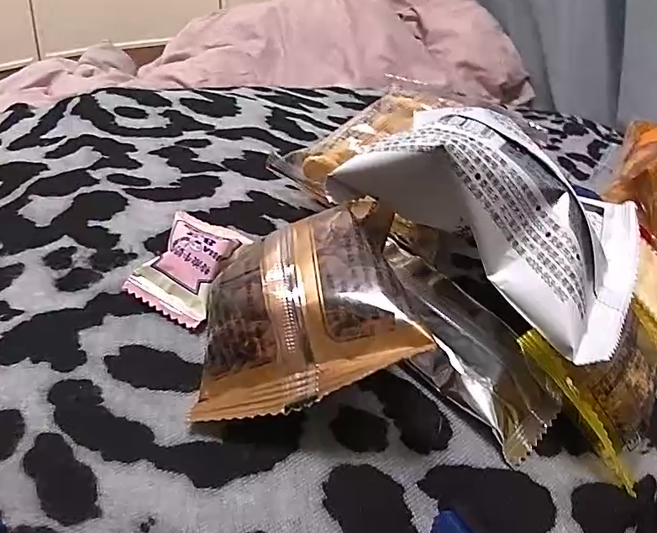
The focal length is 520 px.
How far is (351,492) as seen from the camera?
0.387ft

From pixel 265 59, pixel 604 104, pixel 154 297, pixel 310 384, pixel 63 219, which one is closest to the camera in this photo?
pixel 310 384

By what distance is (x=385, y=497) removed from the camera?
0.118 meters

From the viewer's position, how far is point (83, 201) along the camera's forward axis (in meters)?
0.208

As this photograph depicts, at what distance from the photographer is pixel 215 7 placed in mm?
1130

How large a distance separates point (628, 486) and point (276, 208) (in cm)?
16.8

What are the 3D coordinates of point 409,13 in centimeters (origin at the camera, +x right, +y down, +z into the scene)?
(18.4, -51.6, 95.2)

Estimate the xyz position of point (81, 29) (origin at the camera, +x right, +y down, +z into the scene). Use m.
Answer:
(-0.549, -0.603, 1.054)

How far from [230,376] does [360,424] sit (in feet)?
0.124

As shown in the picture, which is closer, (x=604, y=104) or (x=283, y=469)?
(x=283, y=469)

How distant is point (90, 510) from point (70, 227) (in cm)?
12.6

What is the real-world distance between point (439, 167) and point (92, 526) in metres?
0.123

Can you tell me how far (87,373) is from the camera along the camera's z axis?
0.135 meters

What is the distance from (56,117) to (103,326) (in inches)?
7.98

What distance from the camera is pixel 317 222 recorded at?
14.2cm

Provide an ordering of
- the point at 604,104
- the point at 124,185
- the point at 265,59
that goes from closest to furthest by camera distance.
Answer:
the point at 124,185
the point at 604,104
the point at 265,59

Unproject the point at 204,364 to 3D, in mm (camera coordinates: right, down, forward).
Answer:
(-33, 26, 135)

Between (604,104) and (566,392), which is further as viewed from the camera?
(604,104)

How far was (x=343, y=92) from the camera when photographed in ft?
1.163

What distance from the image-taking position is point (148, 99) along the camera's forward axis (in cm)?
29.5

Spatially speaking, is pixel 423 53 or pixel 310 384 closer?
pixel 310 384

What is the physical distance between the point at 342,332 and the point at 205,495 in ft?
0.167

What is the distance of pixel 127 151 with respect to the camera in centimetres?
25.0
